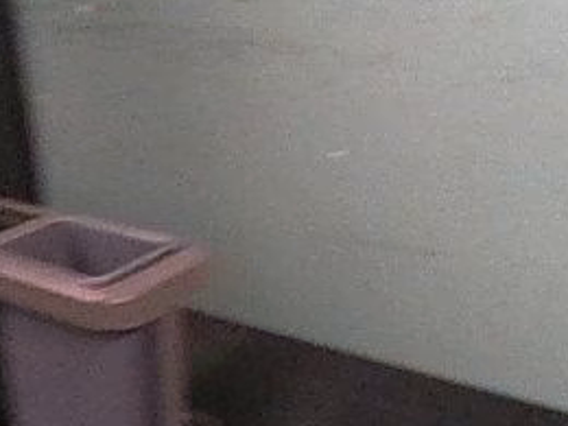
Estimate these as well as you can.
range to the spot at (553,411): 20.6in
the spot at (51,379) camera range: 13.2in
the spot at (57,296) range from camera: 11.9in
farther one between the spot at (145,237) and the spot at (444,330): The spot at (444,330)
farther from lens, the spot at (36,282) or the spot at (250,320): The spot at (250,320)
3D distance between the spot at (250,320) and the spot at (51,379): 27.1in
